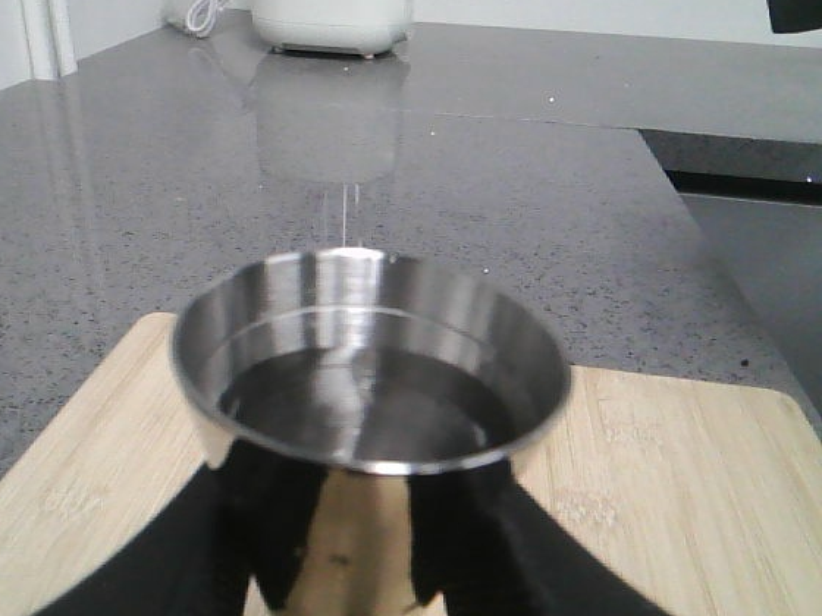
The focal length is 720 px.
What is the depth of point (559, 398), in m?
0.09
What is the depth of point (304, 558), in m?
0.08
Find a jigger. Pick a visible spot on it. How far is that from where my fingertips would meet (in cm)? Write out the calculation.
Where the fingertips would meet: pixel (350, 487), depth: about 11.6 cm
Jigger: pixel (354, 377), depth: about 11.4 cm
Forward = object depth - fingertip depth = 11.4 - 11.6 = -0.2 cm
Right of the fingertips: about 0.1 cm
Down from the fingertips: about -1.8 cm
Straight-line distance = sqrt(forward^2 + right^2 + down^2) = sqrt((-0.2)^2 + 0.1^2 + (-1.8)^2) = 1.8 cm
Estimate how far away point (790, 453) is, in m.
0.26
